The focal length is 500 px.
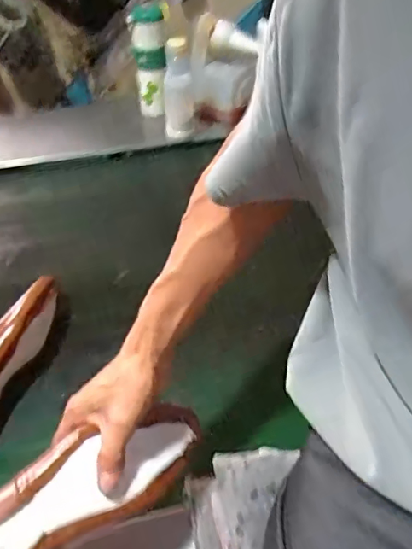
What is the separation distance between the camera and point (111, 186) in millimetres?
1068

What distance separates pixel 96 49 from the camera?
1442 mm

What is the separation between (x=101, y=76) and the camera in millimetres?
1465

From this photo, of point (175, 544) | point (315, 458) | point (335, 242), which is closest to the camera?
point (335, 242)

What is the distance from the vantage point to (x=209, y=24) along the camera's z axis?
1046mm

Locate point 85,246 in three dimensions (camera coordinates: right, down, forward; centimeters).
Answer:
(-24.3, -5.4, 99.5)

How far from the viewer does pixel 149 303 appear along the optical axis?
0.48 meters

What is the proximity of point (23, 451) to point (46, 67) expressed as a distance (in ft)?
3.83

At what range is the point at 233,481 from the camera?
51.1 centimetres

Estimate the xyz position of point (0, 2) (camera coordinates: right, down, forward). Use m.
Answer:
(-0.503, -0.659, 1.225)

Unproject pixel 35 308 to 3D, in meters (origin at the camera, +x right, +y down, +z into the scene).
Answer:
(-0.246, 0.051, 0.707)

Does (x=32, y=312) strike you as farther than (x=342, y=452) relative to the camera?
Yes

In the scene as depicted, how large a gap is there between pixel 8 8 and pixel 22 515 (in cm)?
124.8

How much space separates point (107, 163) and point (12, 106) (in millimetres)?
667

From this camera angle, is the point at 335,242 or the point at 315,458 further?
the point at 315,458

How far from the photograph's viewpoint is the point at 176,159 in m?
1.10

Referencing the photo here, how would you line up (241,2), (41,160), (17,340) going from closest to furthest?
(17,340)
(41,160)
(241,2)

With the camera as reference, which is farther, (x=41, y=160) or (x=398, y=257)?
(x=41, y=160)

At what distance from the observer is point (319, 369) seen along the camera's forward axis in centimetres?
40.8

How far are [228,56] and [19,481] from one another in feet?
3.05

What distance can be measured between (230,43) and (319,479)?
0.93m

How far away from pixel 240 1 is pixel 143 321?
1050 millimetres

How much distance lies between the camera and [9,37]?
50.13 inches
